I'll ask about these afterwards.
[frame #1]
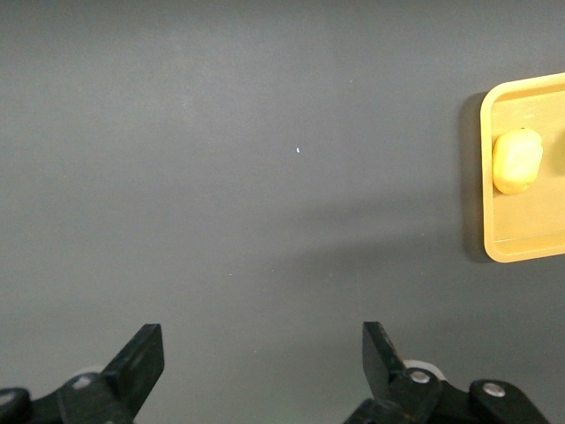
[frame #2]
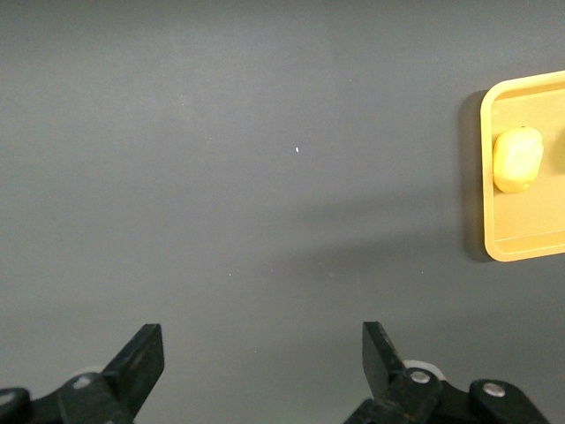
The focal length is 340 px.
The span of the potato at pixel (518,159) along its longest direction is 9 cm.
